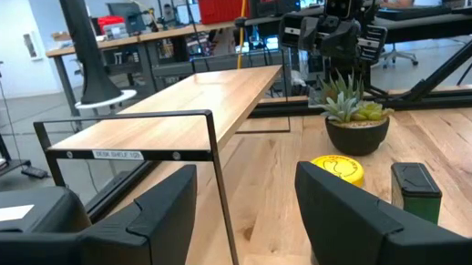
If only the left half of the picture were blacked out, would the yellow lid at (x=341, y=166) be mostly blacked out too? no
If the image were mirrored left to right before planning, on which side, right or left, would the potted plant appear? left
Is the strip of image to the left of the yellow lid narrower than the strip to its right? no
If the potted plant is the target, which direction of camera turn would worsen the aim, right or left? left
